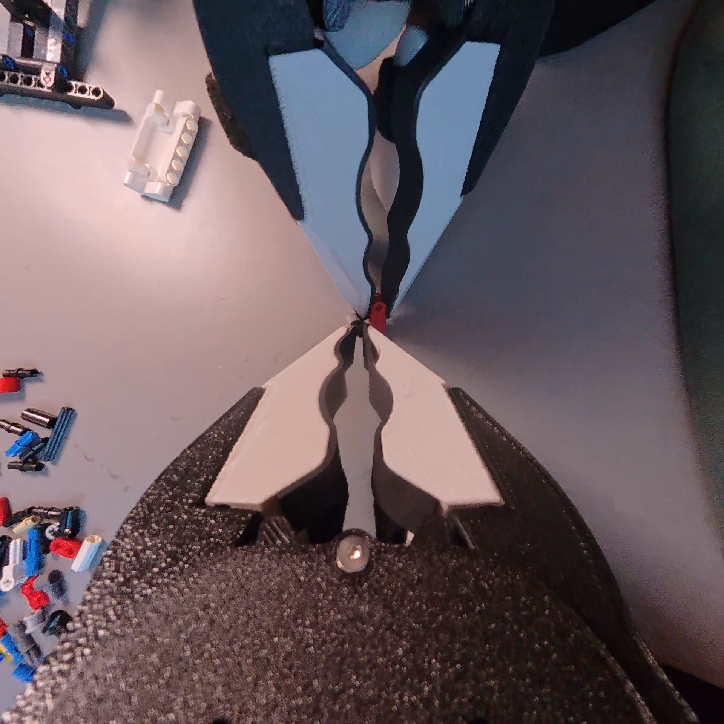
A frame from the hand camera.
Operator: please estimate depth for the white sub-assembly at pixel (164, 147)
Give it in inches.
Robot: roughly 7 in
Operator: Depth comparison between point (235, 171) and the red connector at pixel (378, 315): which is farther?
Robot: point (235, 171)
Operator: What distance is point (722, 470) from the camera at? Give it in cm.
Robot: roughly 15 cm
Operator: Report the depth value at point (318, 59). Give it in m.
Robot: roughly 0.08 m
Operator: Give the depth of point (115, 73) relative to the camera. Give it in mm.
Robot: roughly 180 mm
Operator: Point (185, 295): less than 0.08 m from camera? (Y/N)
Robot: N
